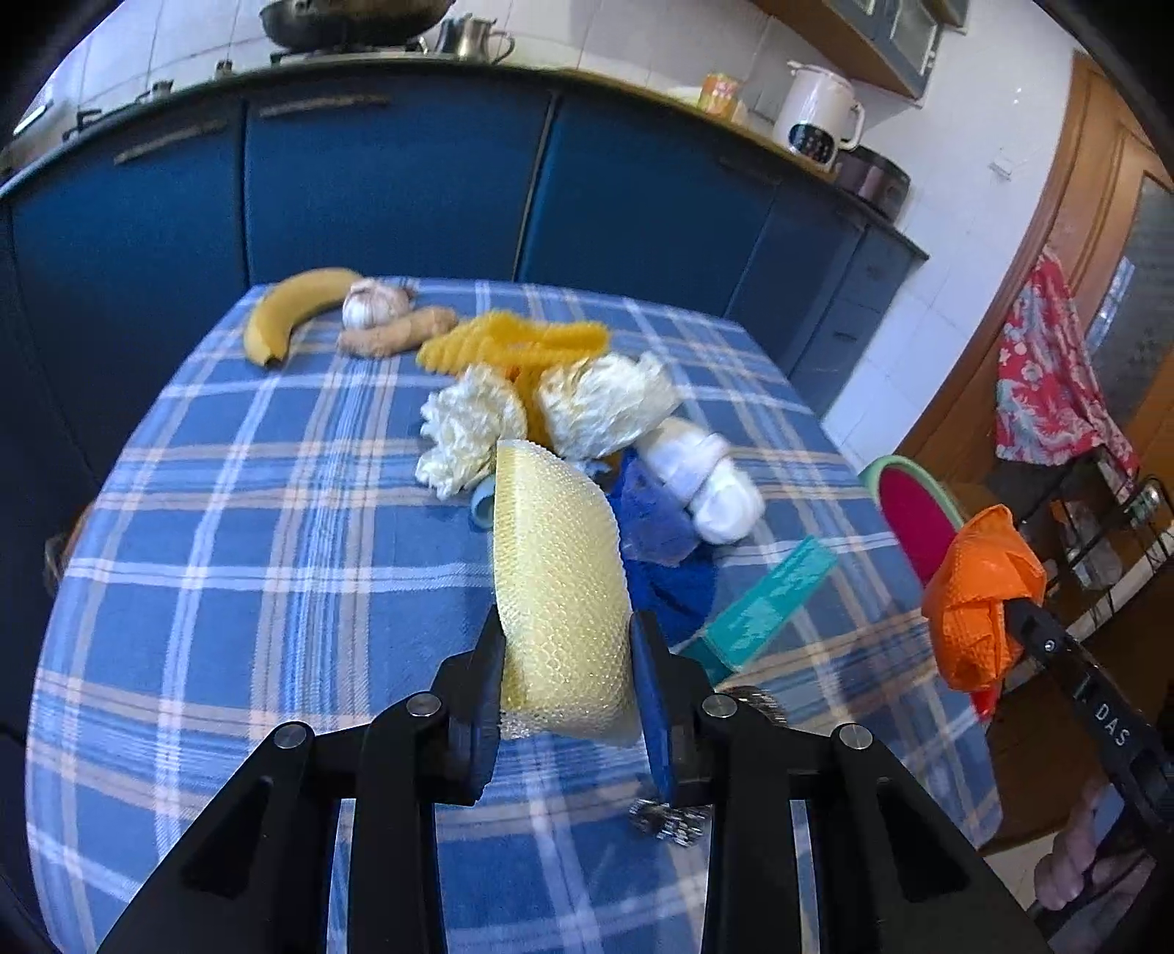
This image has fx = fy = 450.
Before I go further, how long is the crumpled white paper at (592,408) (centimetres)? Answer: around 6.4 cm
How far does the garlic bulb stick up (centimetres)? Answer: around 3.4 cm
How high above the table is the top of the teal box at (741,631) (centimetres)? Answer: around 5.0 cm
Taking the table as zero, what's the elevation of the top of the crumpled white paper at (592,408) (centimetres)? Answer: around 7.3 cm
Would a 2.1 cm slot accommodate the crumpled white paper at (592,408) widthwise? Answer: nope
